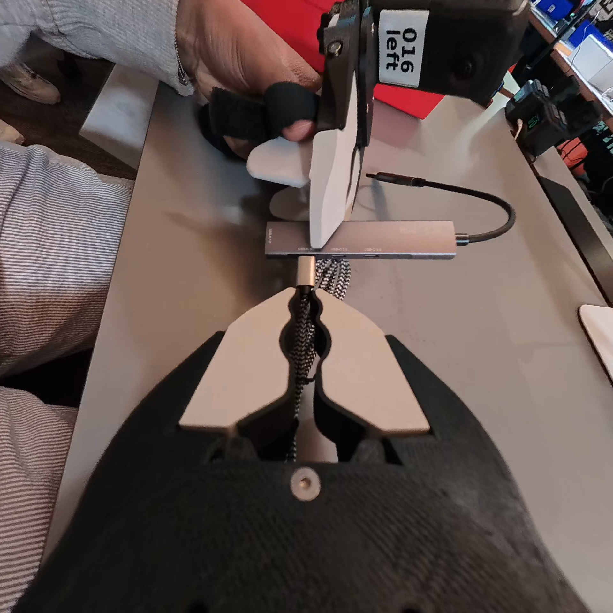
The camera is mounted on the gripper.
Where along the depth axis is the spot at (76, 74), counting from the camera?

1002 mm

Kindly provide the distance between the spot at (76, 74) and the spot at (56, 416).

1444 mm

Nearer to camera: the spot at (518, 158), or the spot at (56, 416)?

the spot at (56, 416)

I'd like to know how much farther the spot at (590, 398) is than the spot at (35, 274) from where the camera is.

47 mm

Distance from the spot at (518, 158) to the spot at (235, 87)?

537 mm

camera to the spot at (178, 612) distance pls

36 mm

